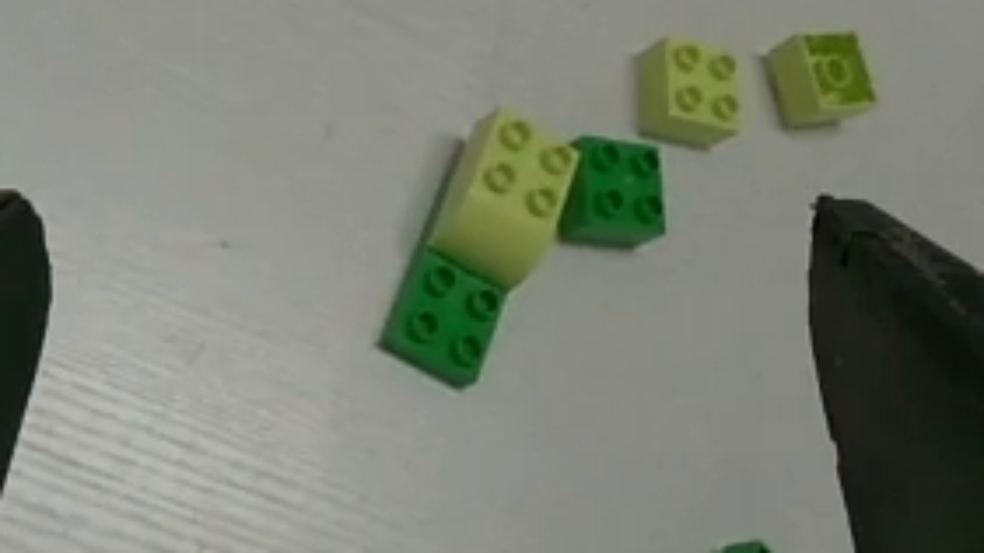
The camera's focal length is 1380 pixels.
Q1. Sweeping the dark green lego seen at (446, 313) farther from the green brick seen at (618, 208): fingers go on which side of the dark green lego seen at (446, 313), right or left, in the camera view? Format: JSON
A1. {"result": "right"}

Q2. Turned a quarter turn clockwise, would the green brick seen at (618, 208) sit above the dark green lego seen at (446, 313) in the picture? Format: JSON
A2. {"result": "no"}

